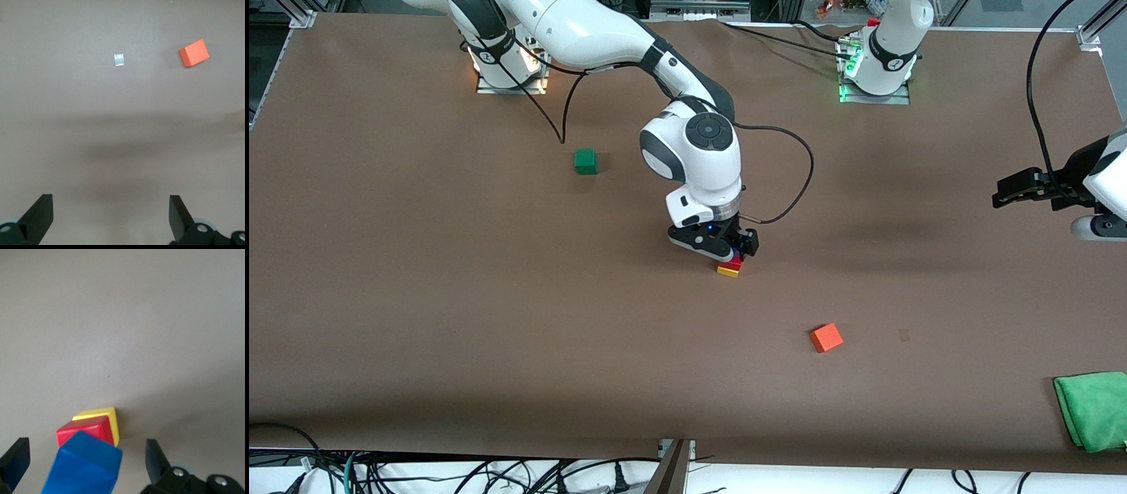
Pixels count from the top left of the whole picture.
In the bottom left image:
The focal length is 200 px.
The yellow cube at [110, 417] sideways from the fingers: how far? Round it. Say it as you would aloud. Two centimetres to the right.
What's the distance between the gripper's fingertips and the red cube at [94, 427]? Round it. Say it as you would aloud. Four centimetres.
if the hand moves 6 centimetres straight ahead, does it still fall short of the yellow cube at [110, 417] Yes.
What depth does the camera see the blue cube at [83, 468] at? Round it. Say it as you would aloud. Fourteen centimetres.
